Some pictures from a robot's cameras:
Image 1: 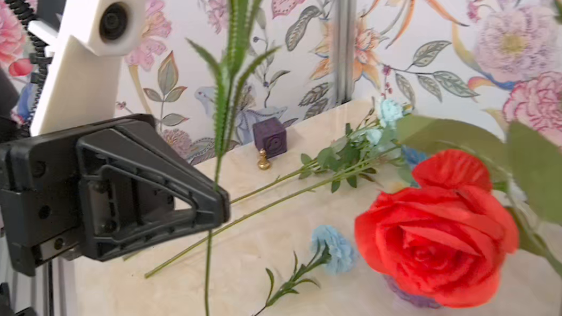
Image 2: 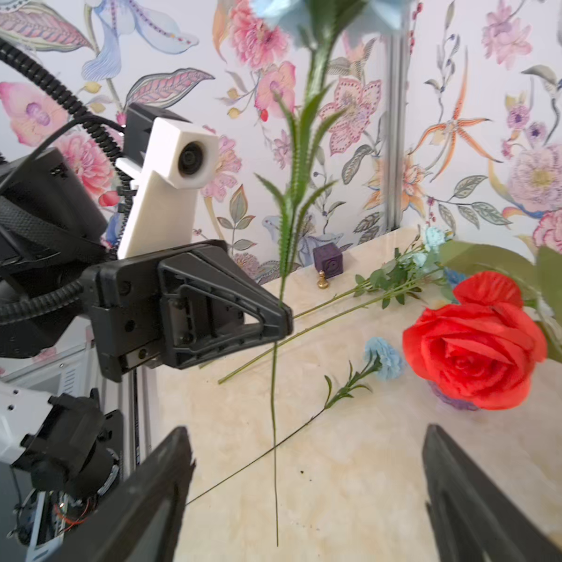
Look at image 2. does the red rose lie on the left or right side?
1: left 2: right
2
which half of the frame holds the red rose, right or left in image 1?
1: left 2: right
2
